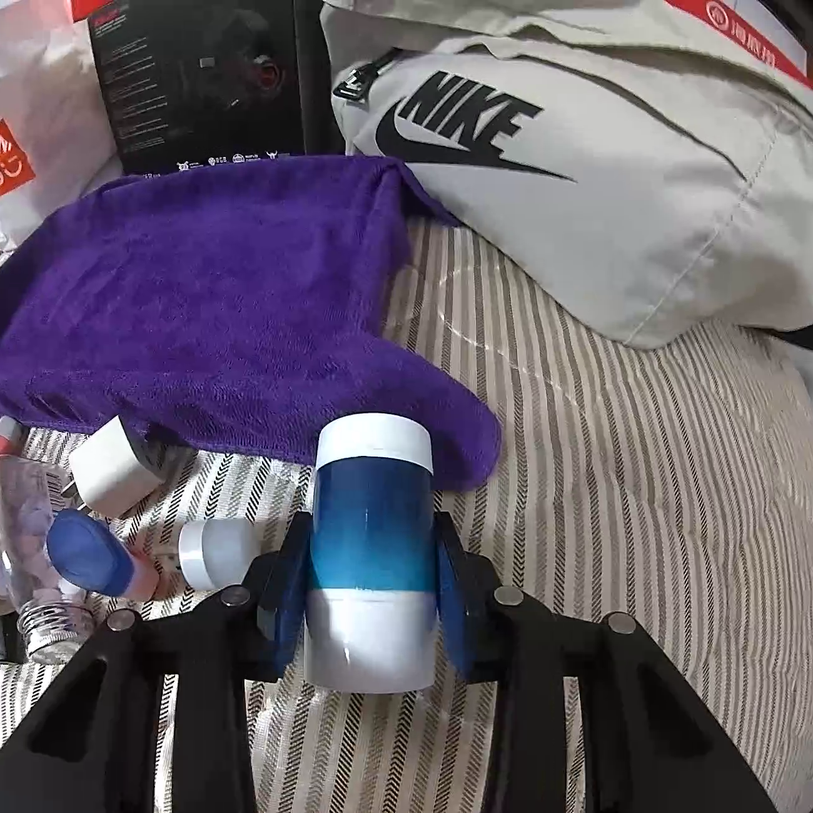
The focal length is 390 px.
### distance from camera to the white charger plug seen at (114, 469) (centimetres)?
roughly 11.3 cm

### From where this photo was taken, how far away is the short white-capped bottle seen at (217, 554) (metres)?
roughly 0.103 m

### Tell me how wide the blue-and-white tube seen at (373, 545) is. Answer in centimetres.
roughly 3.3 cm

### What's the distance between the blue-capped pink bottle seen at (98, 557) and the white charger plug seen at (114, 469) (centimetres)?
roughly 3.5 cm

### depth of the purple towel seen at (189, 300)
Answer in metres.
roughly 0.186 m

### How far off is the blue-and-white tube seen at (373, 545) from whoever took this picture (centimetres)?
roughly 9.0 cm

